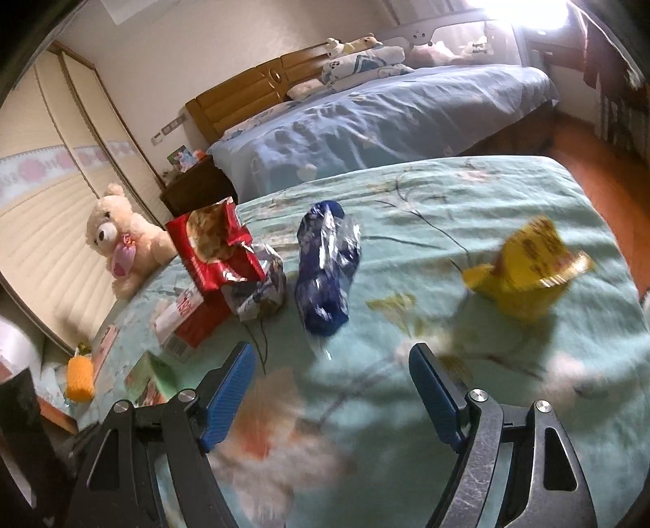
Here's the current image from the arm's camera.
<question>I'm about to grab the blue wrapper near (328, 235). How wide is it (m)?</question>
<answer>0.037 meters.</answer>
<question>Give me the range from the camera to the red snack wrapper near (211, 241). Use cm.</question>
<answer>16.9 centimeters.</answer>
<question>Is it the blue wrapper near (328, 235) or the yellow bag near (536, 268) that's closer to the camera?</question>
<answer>The yellow bag.</answer>
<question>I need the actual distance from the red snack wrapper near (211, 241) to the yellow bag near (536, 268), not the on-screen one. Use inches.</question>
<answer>8.0 inches.</answer>
